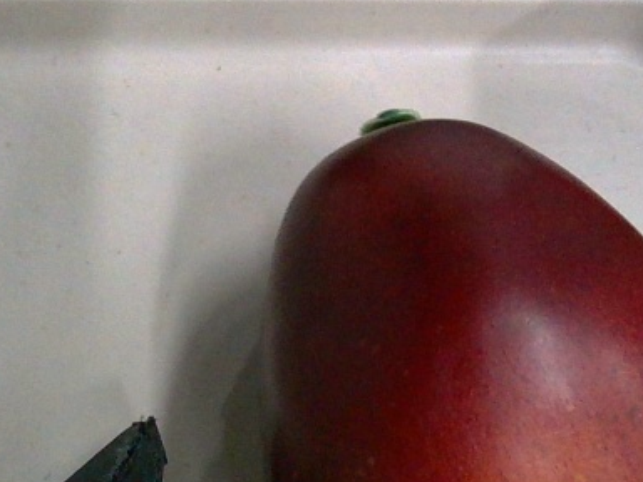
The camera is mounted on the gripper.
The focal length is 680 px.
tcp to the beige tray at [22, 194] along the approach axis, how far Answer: Around 4.5 cm forward.
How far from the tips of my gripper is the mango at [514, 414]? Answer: About 3.3 cm from the mango at [514, 414].
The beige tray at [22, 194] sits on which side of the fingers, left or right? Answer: Easy: left.
